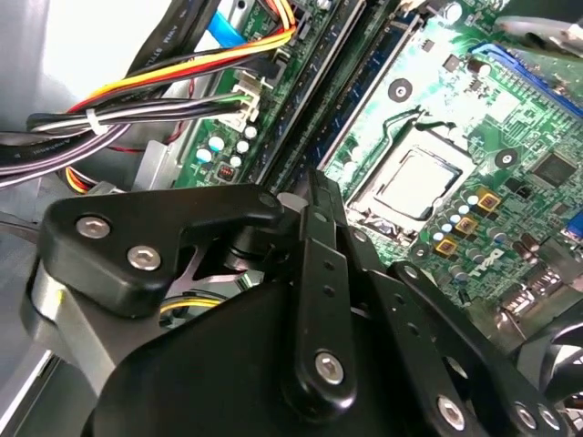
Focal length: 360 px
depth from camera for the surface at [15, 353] 10.8 inches.
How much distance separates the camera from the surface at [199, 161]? 7.7 inches.
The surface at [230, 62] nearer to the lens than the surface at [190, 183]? Yes.
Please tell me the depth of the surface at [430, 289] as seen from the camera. 4.5 inches.
